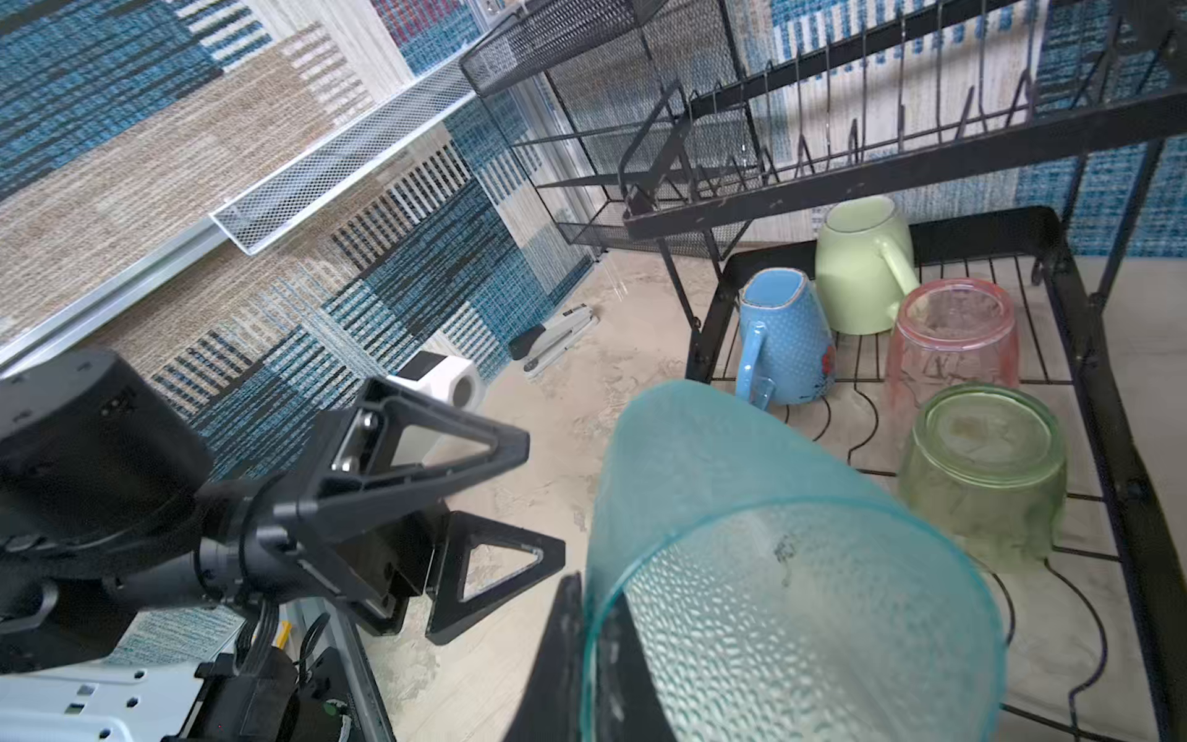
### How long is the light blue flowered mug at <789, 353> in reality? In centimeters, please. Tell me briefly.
I'd say 11.8 centimetres.

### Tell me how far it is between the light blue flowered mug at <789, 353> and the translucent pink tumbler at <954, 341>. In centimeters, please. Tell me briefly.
Estimated: 11.1 centimetres.

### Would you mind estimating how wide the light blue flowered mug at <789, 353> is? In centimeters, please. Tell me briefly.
I'd put it at 7.9 centimetres.

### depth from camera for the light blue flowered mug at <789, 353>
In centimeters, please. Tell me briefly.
Close to 36.8 centimetres.

